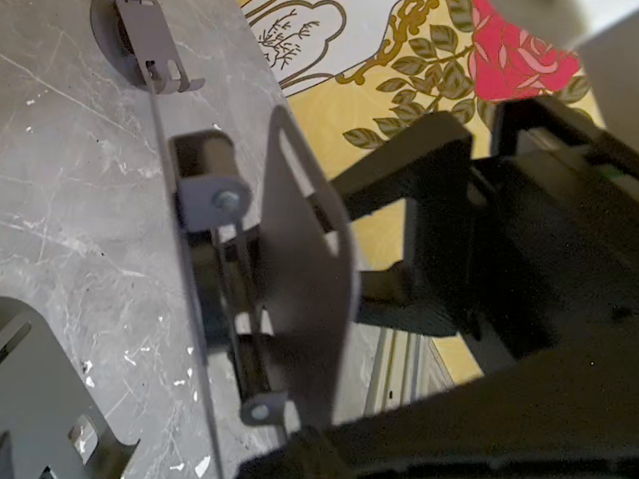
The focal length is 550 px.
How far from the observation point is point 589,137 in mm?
163

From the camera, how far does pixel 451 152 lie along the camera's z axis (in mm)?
171

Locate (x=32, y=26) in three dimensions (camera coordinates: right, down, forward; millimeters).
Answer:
(-174, -122, 298)

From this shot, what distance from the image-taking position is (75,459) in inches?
9.38

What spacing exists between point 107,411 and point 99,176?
0.418 ft

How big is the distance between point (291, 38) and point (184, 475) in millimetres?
494

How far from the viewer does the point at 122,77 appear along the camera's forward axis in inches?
14.57

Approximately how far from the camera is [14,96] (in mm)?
272

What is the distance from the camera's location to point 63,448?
0.233 m

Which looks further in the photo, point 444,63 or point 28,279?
point 444,63

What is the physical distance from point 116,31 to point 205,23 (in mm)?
153

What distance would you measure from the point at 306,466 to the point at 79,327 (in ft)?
0.741

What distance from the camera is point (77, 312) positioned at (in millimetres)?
280

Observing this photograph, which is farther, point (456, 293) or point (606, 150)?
point (456, 293)

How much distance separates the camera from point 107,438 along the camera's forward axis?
0.848ft

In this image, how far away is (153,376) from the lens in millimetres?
325

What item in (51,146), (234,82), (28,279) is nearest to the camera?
(28,279)

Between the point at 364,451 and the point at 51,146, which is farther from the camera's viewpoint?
the point at 51,146

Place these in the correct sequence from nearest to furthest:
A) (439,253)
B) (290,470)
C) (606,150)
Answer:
(290,470), (606,150), (439,253)

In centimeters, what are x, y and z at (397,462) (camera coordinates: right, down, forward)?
(1.1, 3.6, 11.6)

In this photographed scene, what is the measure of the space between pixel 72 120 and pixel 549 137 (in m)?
0.251

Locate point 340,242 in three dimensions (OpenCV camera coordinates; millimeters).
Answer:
(3, 0, 117)
